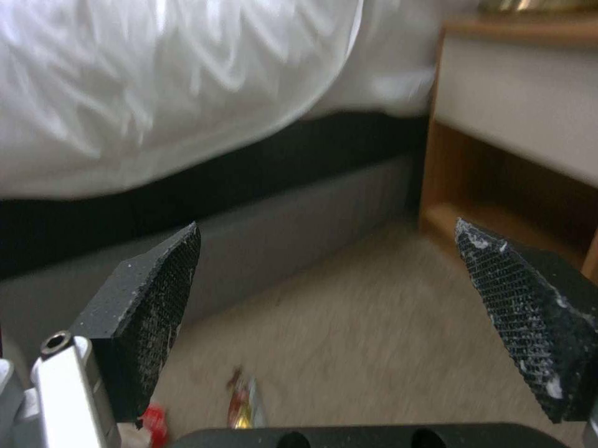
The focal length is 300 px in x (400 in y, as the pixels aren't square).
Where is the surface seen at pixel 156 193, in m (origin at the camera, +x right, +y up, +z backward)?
(-0.301, 0.047, -0.628)

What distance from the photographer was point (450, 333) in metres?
0.712

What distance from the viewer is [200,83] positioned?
521mm

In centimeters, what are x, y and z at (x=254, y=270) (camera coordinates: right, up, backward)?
(-12.1, -9.4, -80.4)

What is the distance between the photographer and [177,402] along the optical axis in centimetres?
63.3

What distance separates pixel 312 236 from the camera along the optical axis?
0.851m

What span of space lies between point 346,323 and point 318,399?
176 millimetres

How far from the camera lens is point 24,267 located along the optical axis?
1.915 ft

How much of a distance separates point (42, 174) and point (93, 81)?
5.29 inches

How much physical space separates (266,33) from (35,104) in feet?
1.212

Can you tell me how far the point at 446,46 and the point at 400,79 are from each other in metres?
0.107

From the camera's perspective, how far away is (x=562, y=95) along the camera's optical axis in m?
0.466

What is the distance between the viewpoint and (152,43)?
491 millimetres

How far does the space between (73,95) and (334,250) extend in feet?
2.202

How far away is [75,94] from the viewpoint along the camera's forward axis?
1.540 ft

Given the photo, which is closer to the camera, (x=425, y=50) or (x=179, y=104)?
(x=179, y=104)

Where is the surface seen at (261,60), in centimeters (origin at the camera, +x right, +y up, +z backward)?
(-6.8, 21.9, -53.7)

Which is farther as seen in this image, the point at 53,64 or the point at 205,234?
the point at 205,234

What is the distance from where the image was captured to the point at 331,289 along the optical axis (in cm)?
83.0

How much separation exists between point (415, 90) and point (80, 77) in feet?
2.257

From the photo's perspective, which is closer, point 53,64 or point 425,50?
point 53,64
